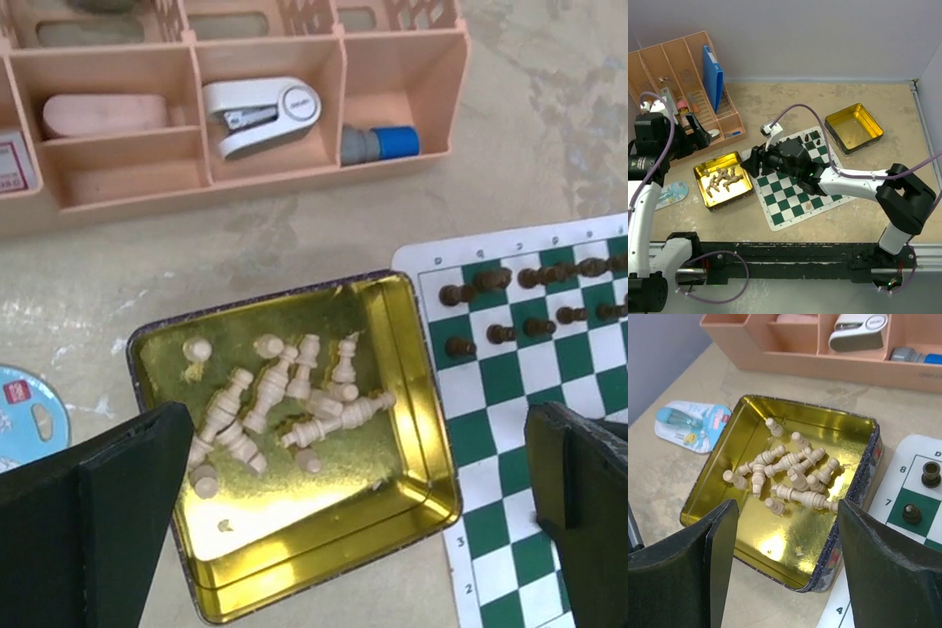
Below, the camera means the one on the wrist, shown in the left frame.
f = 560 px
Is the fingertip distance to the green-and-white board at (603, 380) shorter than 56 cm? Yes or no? yes
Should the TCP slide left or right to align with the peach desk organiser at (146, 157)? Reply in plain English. I'm going with left.
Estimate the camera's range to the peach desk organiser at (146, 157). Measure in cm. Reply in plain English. 31.9 cm, roughly.
